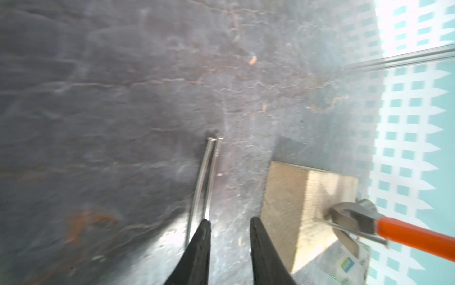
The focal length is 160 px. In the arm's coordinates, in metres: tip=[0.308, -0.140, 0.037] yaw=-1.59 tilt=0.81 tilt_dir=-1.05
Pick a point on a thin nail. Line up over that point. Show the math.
Thin nail: pixel (322, 220)
Going straight down, the gripper lands at: (207, 212)
Error right in the picture ~ 0.104 m
Error up in the picture ~ -0.030 m
Picture right, in the arm's axes = (cos(yaw), sin(yaw)) = (cos(-1.59), sin(-1.59)) = (-0.019, -1.000)
Picture up, in the arm's axes = (-sin(yaw), cos(yaw)) = (1.000, -0.019)
Move = error right * picture right + error up * picture up = 0.104 * (-0.019, -1.000) + (-0.030) * (1.000, -0.019) = (-0.032, -0.103) m
Target = tip + move = (0.308, -0.140) + (-0.032, -0.103) = (0.276, -0.243) m
Distance to move = sqrt((-0.032)**2 + (-0.103)**2) = 0.108 m
Lined up to begin with (within 0.02 m)? 0.108 >= 0.02, so no
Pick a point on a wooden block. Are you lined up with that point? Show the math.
Wooden block: pixel (295, 209)
Going straight down, the gripper lands at: (207, 212)
Error right in the picture ~ 0.066 m
Error up in the picture ~ -0.010 m
Picture right, in the arm's axes = (cos(yaw), sin(yaw)) = (cos(-1.59), sin(-1.59)) = (-0.019, -1.000)
Picture up, in the arm's axes = (-sin(yaw), cos(yaw)) = (1.000, -0.019)
Move = error right * picture right + error up * picture up = 0.066 * (-0.019, -1.000) + (-0.010) * (1.000, -0.019) = (-0.011, -0.066) m
Target = tip + move = (0.308, -0.140) + (-0.011, -0.066) = (0.297, -0.206) m
Distance to move = sqrt((-0.011)**2 + (-0.066)**2) = 0.067 m
Lined up (within 0.02 m)? 0.067 >= 0.02, so no
